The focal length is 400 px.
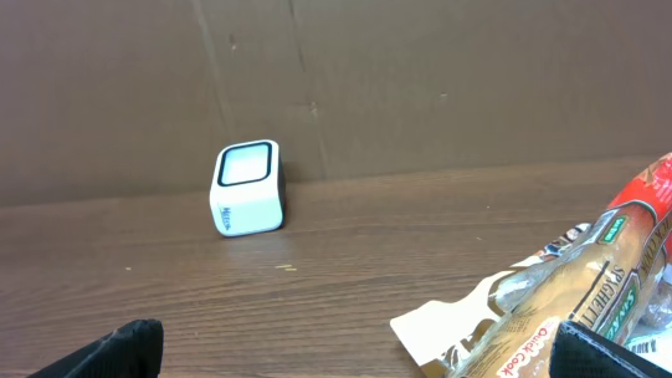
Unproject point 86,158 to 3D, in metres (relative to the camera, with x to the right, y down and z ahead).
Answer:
(-0.456, -0.055, 0.755)

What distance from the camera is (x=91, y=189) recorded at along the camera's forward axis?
2.572 feet

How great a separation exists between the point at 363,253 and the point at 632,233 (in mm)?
264

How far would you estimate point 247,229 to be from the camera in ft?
1.776

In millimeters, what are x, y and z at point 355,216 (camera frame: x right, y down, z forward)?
(27, 38, 537)

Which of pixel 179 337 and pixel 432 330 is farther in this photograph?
pixel 179 337

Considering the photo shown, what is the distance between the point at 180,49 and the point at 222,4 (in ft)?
0.328

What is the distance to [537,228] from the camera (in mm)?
441

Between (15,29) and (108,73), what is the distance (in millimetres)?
163

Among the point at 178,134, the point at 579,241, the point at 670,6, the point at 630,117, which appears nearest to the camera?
the point at 579,241

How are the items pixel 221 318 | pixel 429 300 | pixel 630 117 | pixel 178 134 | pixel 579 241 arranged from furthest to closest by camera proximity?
pixel 178 134 > pixel 630 117 > pixel 221 318 > pixel 429 300 > pixel 579 241

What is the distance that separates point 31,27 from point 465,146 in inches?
28.04

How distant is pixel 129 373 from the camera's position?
8.4 cm

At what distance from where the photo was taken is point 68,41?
2.171ft

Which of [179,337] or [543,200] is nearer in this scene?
[179,337]

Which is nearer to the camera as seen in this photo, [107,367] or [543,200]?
[107,367]

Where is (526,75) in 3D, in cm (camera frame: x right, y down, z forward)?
(26.4, -15.7, 54.6)

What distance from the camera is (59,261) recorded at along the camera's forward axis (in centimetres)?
56.7

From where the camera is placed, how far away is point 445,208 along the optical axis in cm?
51.7

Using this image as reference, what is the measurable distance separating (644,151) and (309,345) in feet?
1.783

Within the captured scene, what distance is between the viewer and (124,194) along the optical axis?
772mm

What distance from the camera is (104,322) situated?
423mm

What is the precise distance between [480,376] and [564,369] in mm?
138
